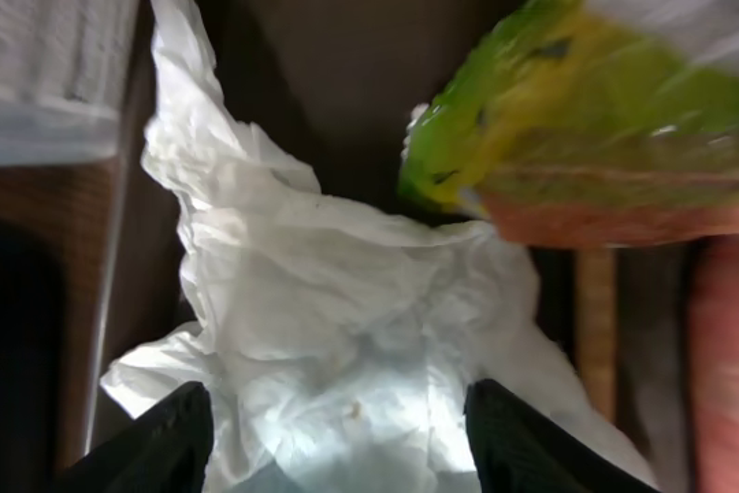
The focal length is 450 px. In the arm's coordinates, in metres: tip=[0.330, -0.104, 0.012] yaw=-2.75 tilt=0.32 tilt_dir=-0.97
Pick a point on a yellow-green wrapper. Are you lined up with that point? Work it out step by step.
Yellow-green wrapper: pixel (591, 123)
Spot straight below the gripper: (330, 405)
Gap right in the image ≈ 0.042 m
Gap up in the image ≈ 0.056 m
Image right, in the arm's axes = (cos(yaw), sin(yaw)) = (cos(-2.75), sin(-2.75)) = (-0.924, -0.382)
Image up, in the arm's axes = (-sin(yaw), cos(yaw)) = (0.382, -0.924)
Move = gap right × image right + gap up × image up = 0.042 × (-0.924, -0.382) + 0.056 × (0.382, -0.924) = (-0.017, -0.068) m
New position = tip + move = (0.330, -0.104) + (-0.017, -0.068) = (0.313, -0.172) m
Distance to move = √((-0.017)² + (-0.068)²) = 0.070 m
Lined up (within 0.02 m)? 0.070 ≥ 0.02, so no
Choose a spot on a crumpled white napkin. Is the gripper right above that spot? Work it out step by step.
Crumpled white napkin: pixel (331, 315)
Spot straight below the gripper: (330, 405)
Gap right in the image ≈ 0.000 m
Gap up in the image ≈ 0.019 m
Image right, in the arm's axes = (cos(yaw), sin(yaw)) = (cos(-2.75), sin(-2.75)) = (-0.924, -0.382)
Image up, in the arm's axes = (-sin(yaw), cos(yaw)) = (0.382, -0.924)
Move = gap right × image right + gap up × image up = 0.000 × (-0.924, -0.382) + 0.019 × (0.382, -0.924) = (0.007, -0.018) m
New position = tip + move = (0.330, -0.104) + (0.007, -0.018) = (0.337, -0.122) m
Distance to move = √(0.007² + (-0.018)²) = 0.019 m
Lined up (within 0.02 m)? 0.019 < 0.02, so yes
